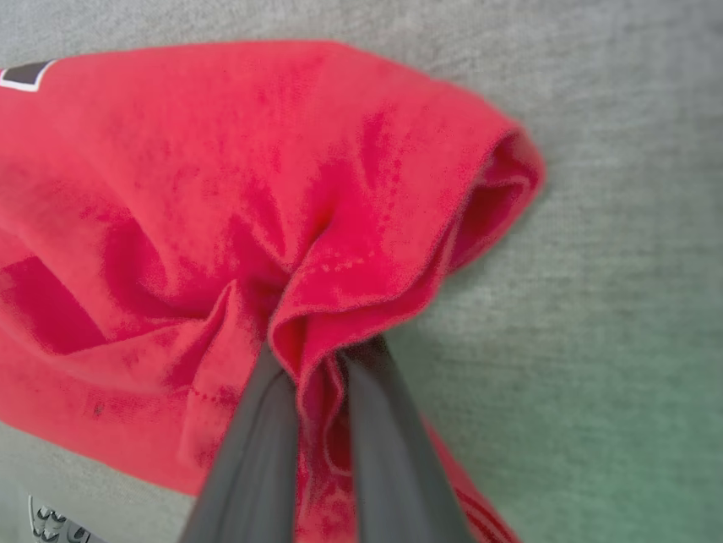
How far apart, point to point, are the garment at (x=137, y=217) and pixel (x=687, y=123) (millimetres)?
121
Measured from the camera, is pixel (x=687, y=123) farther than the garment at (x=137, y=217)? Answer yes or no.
No.
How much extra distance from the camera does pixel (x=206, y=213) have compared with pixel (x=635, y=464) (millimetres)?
22
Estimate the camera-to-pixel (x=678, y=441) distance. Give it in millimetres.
74
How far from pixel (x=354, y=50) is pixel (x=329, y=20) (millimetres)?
12
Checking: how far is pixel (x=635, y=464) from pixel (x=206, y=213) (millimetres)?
103
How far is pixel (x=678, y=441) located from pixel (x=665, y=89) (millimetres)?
59
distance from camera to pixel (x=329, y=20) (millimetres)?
88
